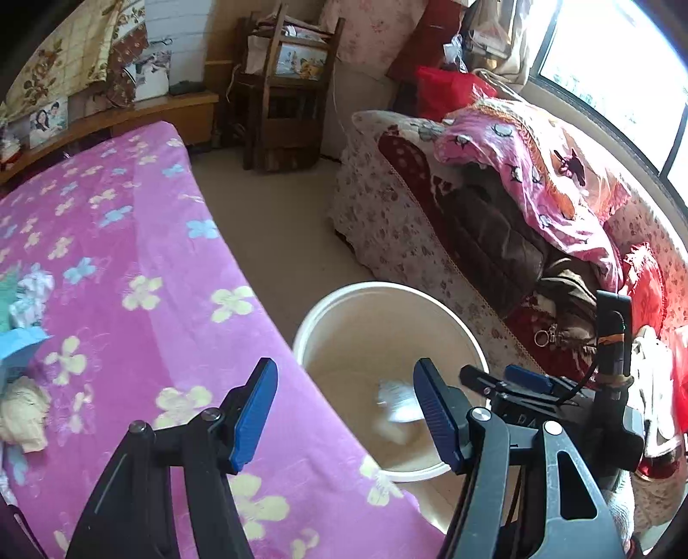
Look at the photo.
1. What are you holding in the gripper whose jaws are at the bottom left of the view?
Nothing; that gripper's jaws are open and empty.
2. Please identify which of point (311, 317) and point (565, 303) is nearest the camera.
point (311, 317)
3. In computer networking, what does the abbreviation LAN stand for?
Local area network
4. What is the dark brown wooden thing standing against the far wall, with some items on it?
It looks like a wooden chair.
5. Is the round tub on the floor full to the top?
No, it is mostly empty, with just a small pale item inside.
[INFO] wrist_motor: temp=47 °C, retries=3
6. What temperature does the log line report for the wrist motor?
47 °C
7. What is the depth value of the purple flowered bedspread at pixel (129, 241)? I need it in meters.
0.200 m
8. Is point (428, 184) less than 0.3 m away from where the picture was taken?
no
